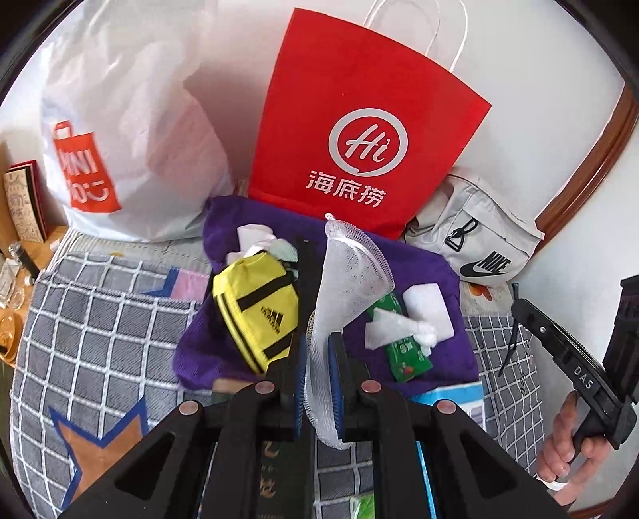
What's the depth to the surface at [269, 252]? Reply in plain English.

Somewhere near 22.9 cm.

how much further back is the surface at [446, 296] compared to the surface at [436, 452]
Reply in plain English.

Roughly 28.2 cm.

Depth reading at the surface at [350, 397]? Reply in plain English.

Estimated at 7.0 cm.

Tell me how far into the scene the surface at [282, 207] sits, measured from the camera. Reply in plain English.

That's 30.5 cm.

